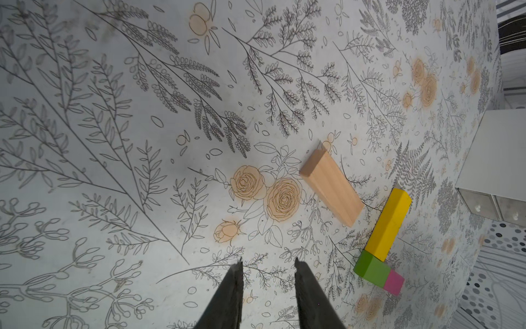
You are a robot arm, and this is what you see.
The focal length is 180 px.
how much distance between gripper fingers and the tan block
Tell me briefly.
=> 10.8 centimetres from the fingertips.
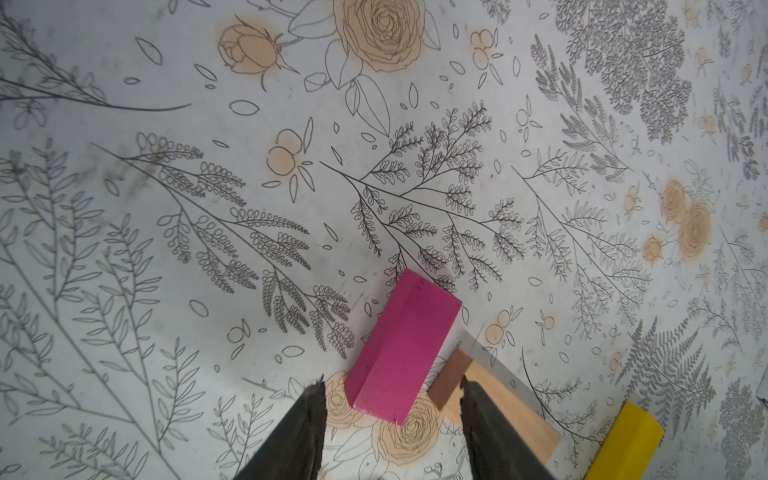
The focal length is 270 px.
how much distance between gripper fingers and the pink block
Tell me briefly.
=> 2.6 centimetres from the fingertips.
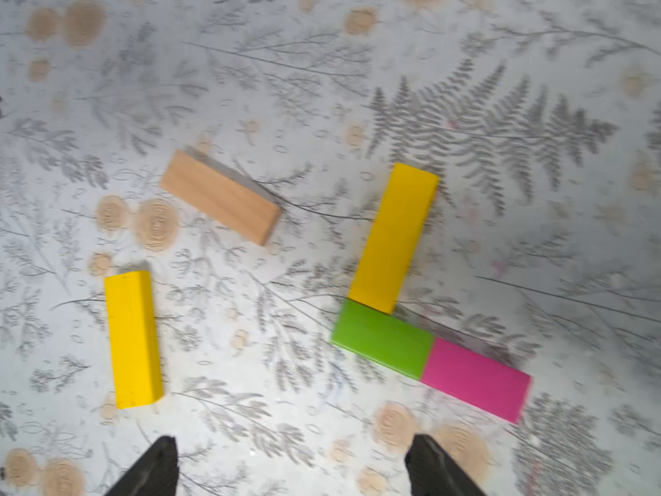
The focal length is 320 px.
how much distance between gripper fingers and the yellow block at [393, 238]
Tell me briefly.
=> 15.0 centimetres from the fingertips.
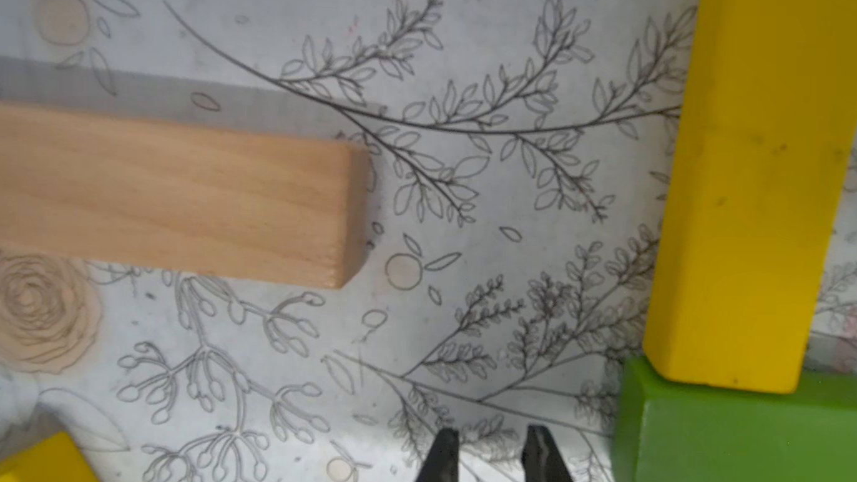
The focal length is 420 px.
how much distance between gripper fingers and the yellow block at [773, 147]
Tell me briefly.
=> 8.4 centimetres from the fingertips.
